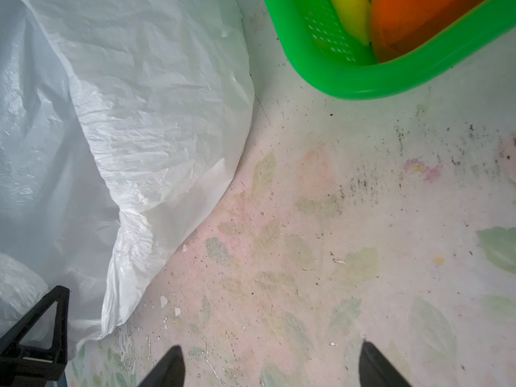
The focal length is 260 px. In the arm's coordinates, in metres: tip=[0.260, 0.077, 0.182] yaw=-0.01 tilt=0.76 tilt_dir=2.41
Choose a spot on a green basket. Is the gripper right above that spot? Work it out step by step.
Green basket: pixel (336, 64)
Where the gripper would land: (374, 267)
Offset right in the picture ≈ 0.001 m
Offset up in the picture ≈ 0.132 m
Picture right, in the arm's axes = (cos(yaw), sin(yaw)) = (cos(-0.01), sin(-0.01)) = (1.000, -0.010)
Picture up, in the arm's axes = (-sin(yaw), cos(yaw)) = (0.010, 1.000)
Move = offset right · picture right + offset up · picture up = 0.001 · (1.000, -0.010) + 0.132 · (0.010, 1.000) = (0.002, 0.132) m
Goal = tip + move = (0.260, 0.077) + (0.002, 0.132) = (0.262, 0.209) m
Distance to move = √(0.002² + 0.132²) = 0.132 m
Lined up (within 0.02 m)? 0.132 ≥ 0.02, so no
